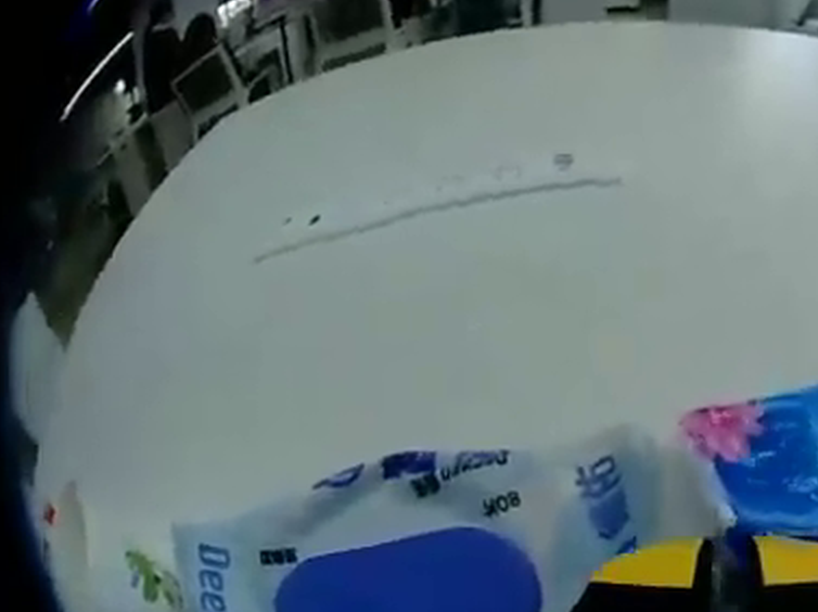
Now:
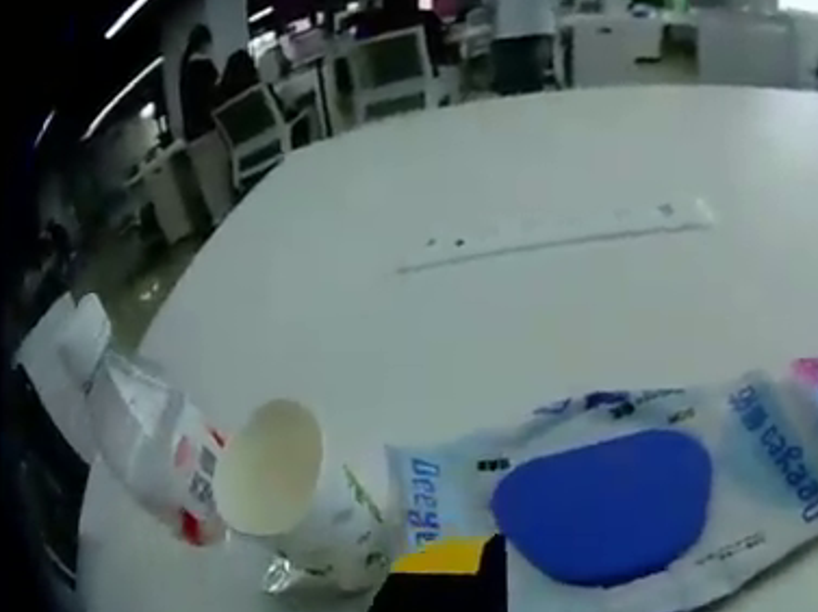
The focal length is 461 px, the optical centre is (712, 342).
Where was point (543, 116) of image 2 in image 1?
[467, 59]
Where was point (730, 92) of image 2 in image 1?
[690, 29]
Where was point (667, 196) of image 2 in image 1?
[577, 145]
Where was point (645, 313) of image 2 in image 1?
[495, 317]
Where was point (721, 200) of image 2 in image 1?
[644, 148]
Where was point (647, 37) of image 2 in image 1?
out of view
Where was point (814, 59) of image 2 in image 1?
[797, 10]
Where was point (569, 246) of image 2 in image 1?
[431, 218]
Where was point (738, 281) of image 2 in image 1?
[640, 262]
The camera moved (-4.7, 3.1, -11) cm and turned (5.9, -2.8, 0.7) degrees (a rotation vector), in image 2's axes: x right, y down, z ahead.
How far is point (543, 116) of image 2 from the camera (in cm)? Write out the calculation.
Match in image 1: (467, 59)
Lens distortion: too large to triangulate
Depth by eye ≈ 65.2 cm
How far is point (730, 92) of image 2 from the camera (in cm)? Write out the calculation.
Match in image 1: (690, 29)
Lens distortion: too large to triangulate
Depth by eye ≈ 85.4 cm
